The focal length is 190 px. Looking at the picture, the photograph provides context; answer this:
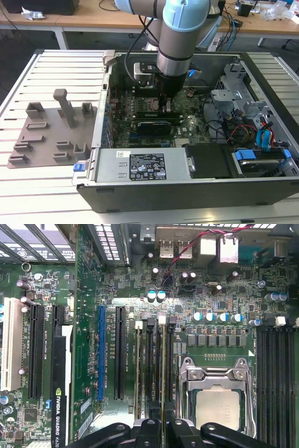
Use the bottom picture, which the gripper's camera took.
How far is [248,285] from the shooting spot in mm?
192

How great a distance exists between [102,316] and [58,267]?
7.0 cm

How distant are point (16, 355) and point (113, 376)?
9.2 cm

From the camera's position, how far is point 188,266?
0.619 ft

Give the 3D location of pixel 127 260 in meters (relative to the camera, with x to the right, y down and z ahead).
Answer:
(-0.020, -0.075, 0.176)

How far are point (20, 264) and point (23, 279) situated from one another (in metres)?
0.016

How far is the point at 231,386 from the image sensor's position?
18.1cm

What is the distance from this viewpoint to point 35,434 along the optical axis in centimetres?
17.9

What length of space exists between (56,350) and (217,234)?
0.160m

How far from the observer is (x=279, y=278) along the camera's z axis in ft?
0.636

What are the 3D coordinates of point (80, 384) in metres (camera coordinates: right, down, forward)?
(-0.046, 0.031, 0.124)

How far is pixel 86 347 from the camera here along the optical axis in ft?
0.445

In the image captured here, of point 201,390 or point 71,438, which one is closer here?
point 71,438

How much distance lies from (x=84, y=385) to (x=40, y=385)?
7.8 cm

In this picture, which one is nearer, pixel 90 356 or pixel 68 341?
pixel 68 341

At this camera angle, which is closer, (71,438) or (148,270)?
(71,438)

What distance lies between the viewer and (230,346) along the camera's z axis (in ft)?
0.617

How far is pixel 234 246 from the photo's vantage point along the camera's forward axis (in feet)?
0.534

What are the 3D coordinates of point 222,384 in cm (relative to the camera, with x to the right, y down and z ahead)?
(7.3, 4.5, 18.1)

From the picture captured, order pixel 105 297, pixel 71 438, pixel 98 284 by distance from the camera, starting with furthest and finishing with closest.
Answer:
pixel 105 297
pixel 98 284
pixel 71 438

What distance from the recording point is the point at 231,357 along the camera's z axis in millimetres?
188

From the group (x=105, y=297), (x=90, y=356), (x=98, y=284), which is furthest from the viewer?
(x=105, y=297)

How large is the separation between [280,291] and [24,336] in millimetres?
267
